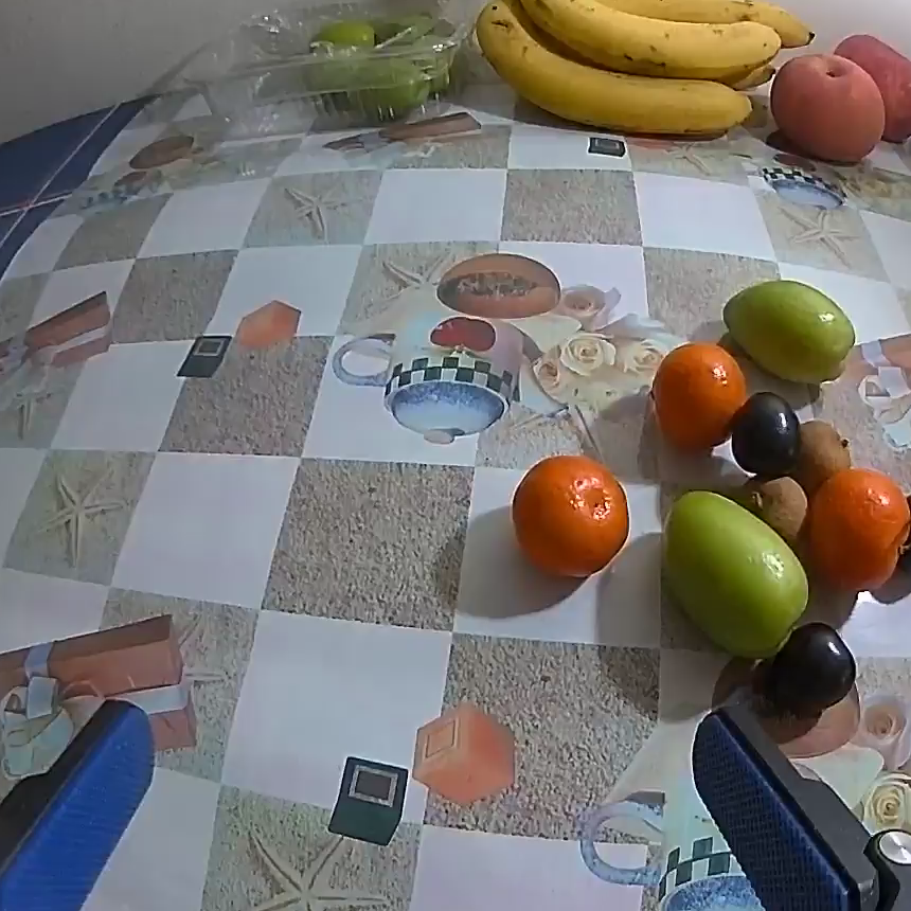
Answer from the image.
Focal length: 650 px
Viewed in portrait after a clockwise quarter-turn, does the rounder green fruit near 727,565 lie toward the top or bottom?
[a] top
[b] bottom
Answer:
b
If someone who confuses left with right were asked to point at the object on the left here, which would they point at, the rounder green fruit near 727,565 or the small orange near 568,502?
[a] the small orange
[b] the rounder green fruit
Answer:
b
